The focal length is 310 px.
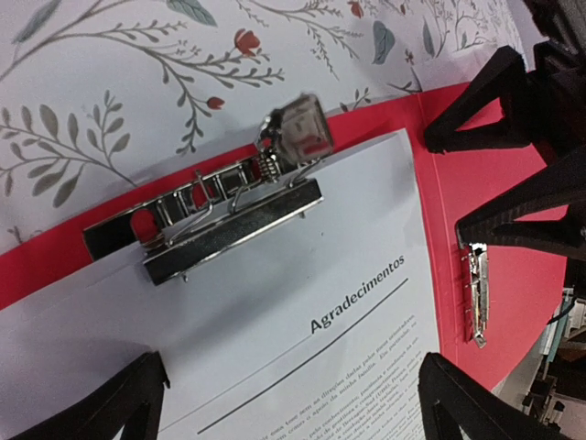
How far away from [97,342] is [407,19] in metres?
0.241

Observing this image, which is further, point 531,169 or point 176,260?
point 531,169

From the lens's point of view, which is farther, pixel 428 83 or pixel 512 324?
pixel 512 324

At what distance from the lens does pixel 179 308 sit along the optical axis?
0.097 meters

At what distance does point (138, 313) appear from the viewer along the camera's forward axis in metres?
0.090

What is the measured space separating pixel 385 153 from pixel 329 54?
5.5cm

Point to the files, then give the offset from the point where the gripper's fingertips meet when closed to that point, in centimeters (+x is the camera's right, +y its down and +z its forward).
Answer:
(302, 275), offset (0.5, -2.8, 3.0)

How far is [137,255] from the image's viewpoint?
0.090m

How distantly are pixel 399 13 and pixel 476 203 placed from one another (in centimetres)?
14.9

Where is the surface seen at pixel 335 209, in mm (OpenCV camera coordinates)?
(19, -3, 131)

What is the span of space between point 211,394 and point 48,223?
3.33 inches

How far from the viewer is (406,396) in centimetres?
17.4

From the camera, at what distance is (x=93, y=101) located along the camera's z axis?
8.2 cm

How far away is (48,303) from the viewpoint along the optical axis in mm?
74

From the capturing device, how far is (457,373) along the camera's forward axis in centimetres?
7.5

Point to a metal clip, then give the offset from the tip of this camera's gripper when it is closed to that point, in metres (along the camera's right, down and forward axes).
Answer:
(229, 215), offset (-0.021, -0.052, 0.009)

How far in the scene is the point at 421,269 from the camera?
0.556 ft

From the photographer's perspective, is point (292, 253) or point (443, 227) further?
point (443, 227)

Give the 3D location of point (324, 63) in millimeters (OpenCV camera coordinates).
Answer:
(16, -70, 133)
